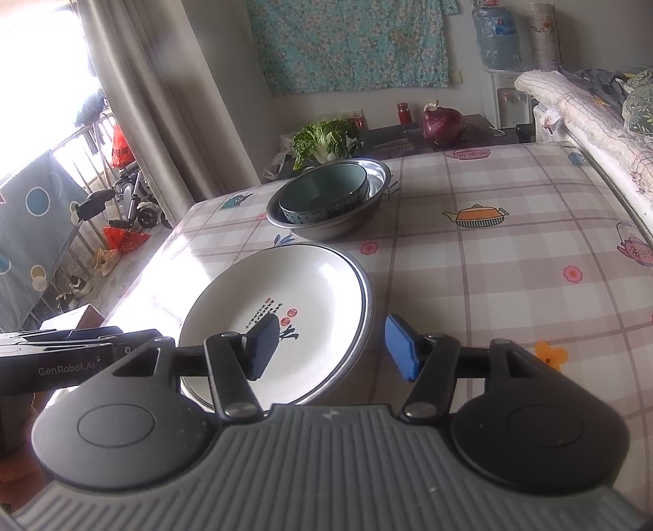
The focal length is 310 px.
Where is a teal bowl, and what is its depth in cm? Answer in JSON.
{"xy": [325, 192], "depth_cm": 41.0}
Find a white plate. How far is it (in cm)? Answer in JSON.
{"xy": [316, 288], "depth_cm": 29.9}
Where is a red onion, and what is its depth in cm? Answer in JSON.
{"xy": [443, 126], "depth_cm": 56.0}
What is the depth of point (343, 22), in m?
1.580
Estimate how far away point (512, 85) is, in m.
1.381
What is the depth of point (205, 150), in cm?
171.0
